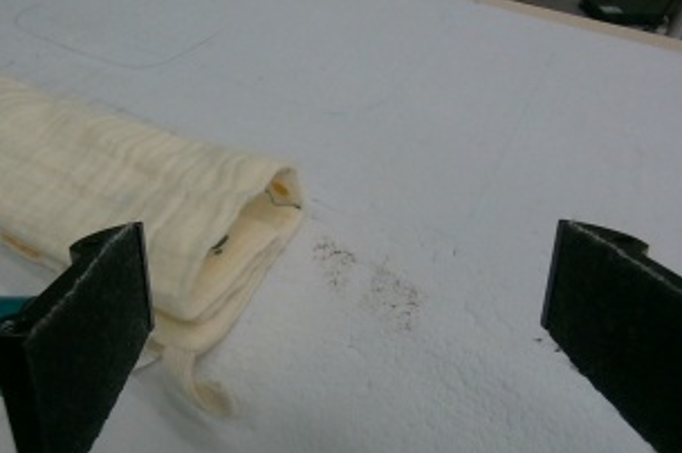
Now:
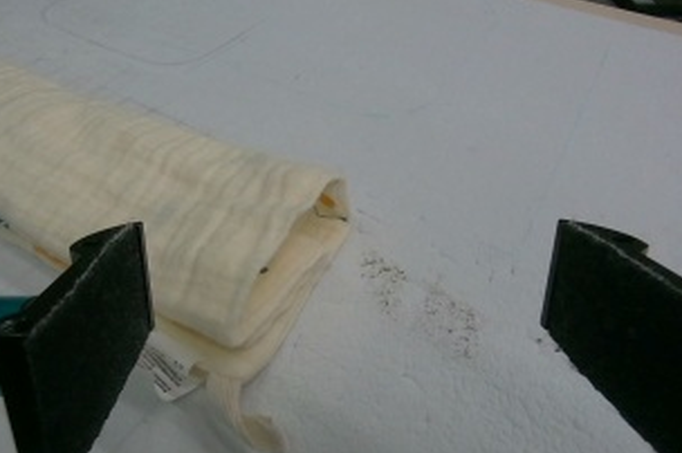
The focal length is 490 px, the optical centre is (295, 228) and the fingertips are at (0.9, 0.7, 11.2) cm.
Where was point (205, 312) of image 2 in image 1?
[159, 288]
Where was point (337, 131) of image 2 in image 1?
[296, 127]
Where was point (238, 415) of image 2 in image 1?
[191, 382]
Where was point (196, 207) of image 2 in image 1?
[155, 195]
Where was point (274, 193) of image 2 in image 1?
[228, 181]
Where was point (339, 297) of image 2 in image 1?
[292, 278]
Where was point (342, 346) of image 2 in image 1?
[292, 321]
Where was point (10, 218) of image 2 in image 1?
out of view
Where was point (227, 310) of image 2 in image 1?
[179, 284]
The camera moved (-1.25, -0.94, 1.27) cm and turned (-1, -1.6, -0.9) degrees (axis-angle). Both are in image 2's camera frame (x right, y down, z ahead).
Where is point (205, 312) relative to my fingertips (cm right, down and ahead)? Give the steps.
In image 1: (159, 288)
Lens distortion: small
With the camera's turn undone = (159, 288) rotated by (1, 1.6, 0.9) degrees = (173, 277)
Parallax in y = 277 − 312 = -35 px
Pixels from centre = 277 − 228 = 49 px
Depth = (focal length × move down − pixels from centre × move ahead) / parallax = (490 × (-0.94) − 49 × 1.27) / (-35) = (-460.6 − 62.23) / (-35) = -522.83 / (-35) = 14.9 cm
Right of the camera = (x − centre x) × depth / focal length = (205 − 295) × 14.9 / 490 = -2.7 cm
Down from the camera = (y − centre y) × depth / focal length = (312 − 228) × 14.9 / 490 = 2.6 cm
From the fingertips = (right, down, depth) − fingertips = (-2.7, 2.6, 14.9) − (0.9, 0.7, 11.2) = (-3.6, 1.9, 3.7) cm
Would the fingertips close on that exact spot? no
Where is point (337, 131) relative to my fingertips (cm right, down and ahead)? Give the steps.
In image 1: (296, 127)
Lens distortion: small
With the camera's turn undone = (296, 127) rotated by (1, 1.6, 0.9) degrees = (311, 118)
Parallax in x = 311 − 337 = -26 px
Pixels from centre = 311 − 295 = 16 px
Depth = (focal length × move right − pixels from centre × move ahead) / parallax = (490 × (-1.25) − 16 × 1.27) / (-26) = (-612.5 − 20.32) / (-26) = -632.82 / (-26) = 24.3 cm
Right of the camera = (x − centre x) × depth / focal length = (337 − 295) × 24.3 / 490 = 2.1 cm
Down from the camera = (y − centre y) × depth / focal length = (131 − 228) × 24.3 / 490 = -4.8 cm
From the fingertips = (right, down, depth) − fingertips = (2.1, -4.8, 24.3) − (0.9, 0.7, 11.2) = (1.2, -5.5, 13.1) cm
Would the fingertips close on that exact spot? no
